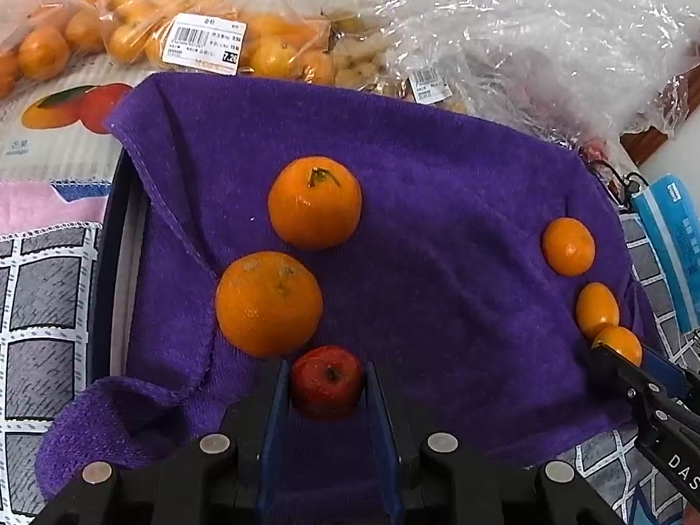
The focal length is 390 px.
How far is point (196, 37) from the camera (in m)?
0.212
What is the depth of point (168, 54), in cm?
21.4
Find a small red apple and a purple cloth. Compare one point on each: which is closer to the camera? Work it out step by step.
Small red apple: pixel (327, 378), depth ≈ 10.9 cm
Purple cloth: pixel (444, 289), depth ≈ 19.9 cm
Comparison: 10.9 < 19.9
Answer: small red apple
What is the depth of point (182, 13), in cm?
20.7
